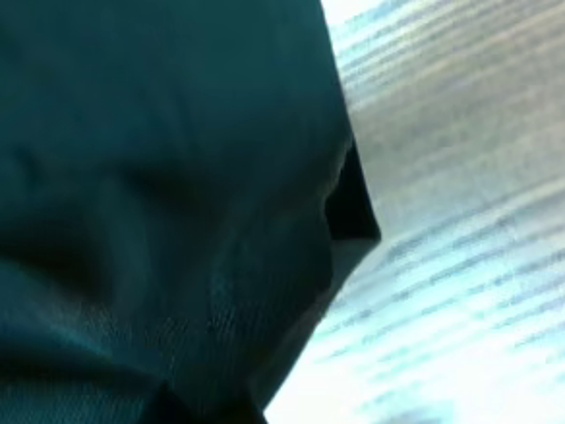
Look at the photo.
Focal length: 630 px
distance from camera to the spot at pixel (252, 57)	10.1 in
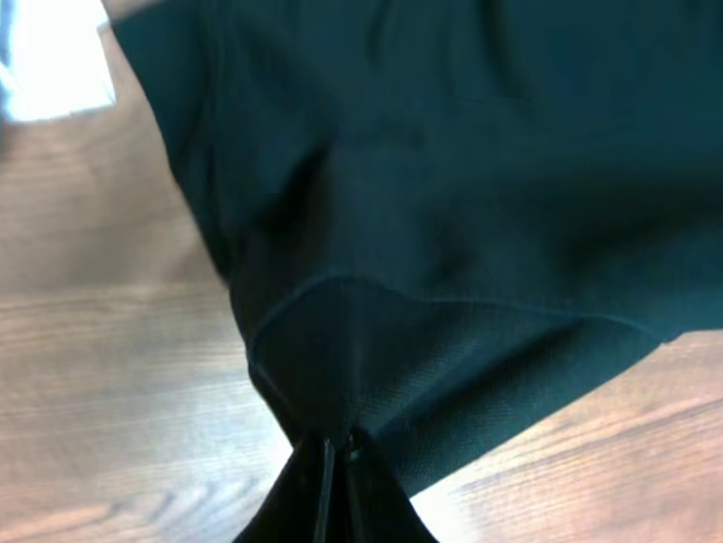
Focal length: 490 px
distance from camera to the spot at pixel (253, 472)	14.4 in
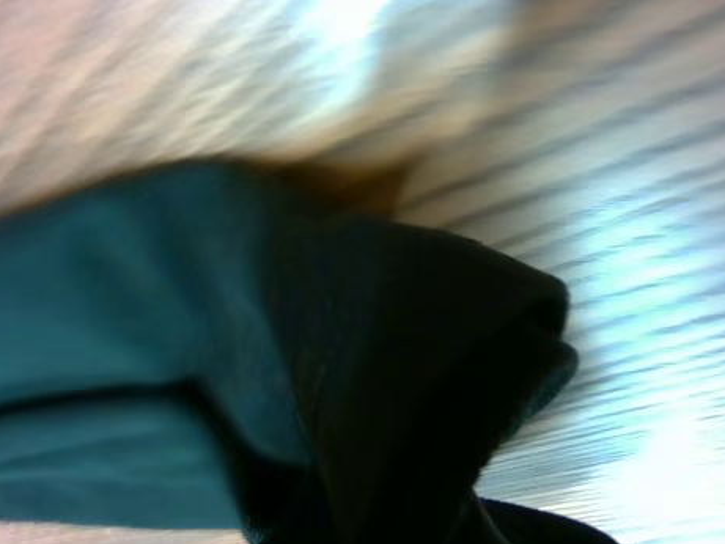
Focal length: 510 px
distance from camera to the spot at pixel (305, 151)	4.3 in
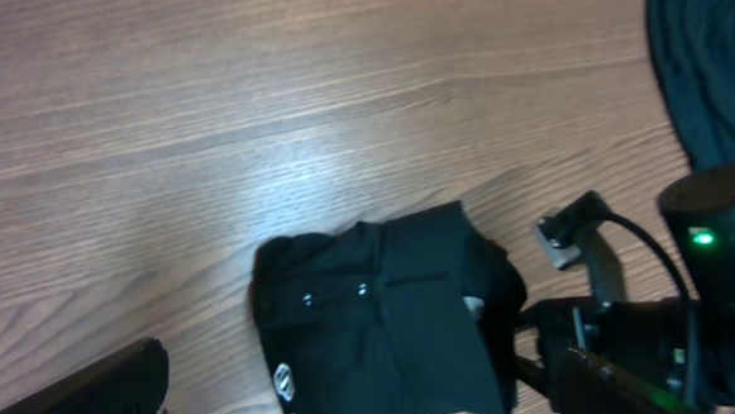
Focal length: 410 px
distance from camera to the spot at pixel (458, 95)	16.2 in
